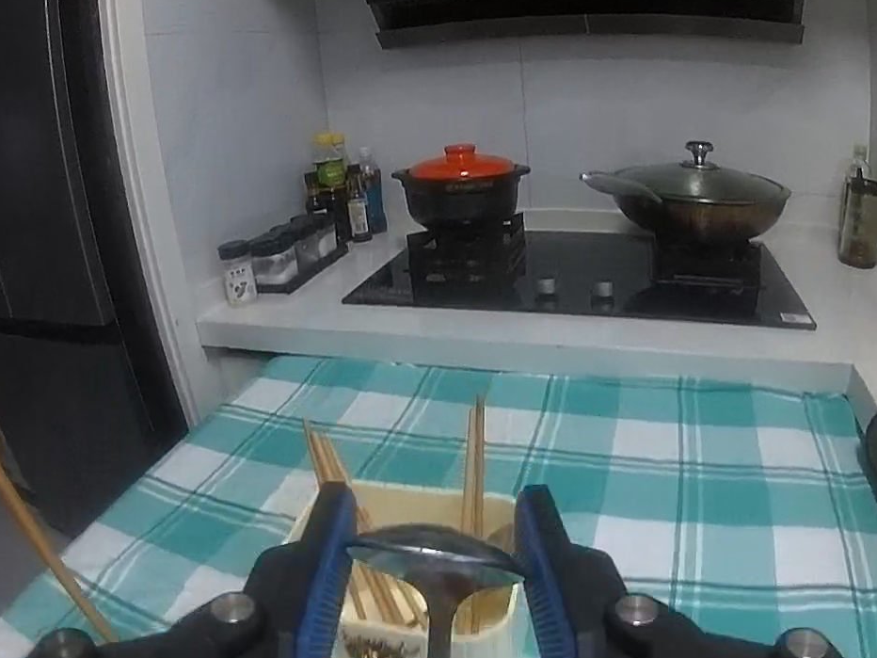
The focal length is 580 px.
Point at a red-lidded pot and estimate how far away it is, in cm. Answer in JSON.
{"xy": [460, 187], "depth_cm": 94.4}
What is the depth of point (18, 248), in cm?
99.5
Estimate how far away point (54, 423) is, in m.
1.206
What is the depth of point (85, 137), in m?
0.777
